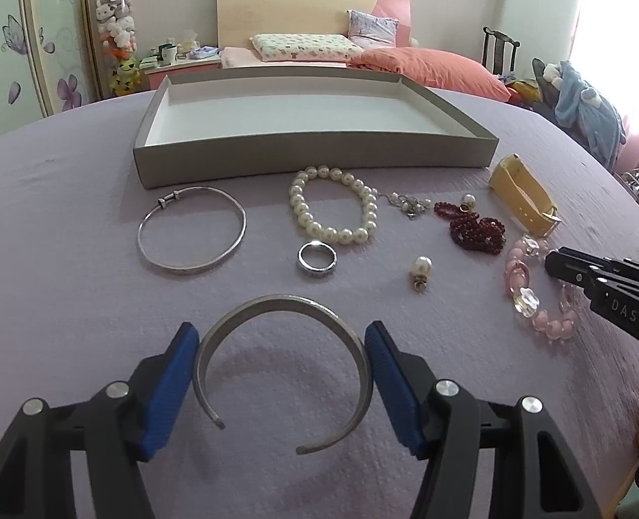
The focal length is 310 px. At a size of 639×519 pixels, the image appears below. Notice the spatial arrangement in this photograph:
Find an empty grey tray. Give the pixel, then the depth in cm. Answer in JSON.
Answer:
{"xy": [315, 155], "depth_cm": 22.4}

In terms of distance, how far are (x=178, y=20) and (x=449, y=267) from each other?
2276mm

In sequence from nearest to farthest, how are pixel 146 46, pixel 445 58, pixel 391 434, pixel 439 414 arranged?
pixel 439 414 < pixel 391 434 < pixel 445 58 < pixel 146 46

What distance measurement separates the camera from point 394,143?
0.23m

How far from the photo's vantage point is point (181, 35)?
1564 millimetres

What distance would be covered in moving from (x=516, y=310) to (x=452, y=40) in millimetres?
3148

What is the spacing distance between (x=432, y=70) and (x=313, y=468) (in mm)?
1437

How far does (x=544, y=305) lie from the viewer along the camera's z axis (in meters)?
0.17

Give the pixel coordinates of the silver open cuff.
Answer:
[282,313]

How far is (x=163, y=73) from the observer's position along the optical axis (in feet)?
4.75

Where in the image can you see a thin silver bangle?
[190, 236]

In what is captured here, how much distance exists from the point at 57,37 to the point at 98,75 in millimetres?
643

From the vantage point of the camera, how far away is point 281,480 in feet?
0.32

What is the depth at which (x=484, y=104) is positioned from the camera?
1.639ft

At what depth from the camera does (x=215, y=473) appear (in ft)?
0.31

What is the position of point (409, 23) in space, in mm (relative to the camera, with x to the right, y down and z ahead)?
(800, -1885, 1926)

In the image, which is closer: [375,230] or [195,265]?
[195,265]

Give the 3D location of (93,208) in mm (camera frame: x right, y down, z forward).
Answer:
(-163, -37, 182)

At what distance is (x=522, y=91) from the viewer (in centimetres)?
174.8

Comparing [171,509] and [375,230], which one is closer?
[171,509]
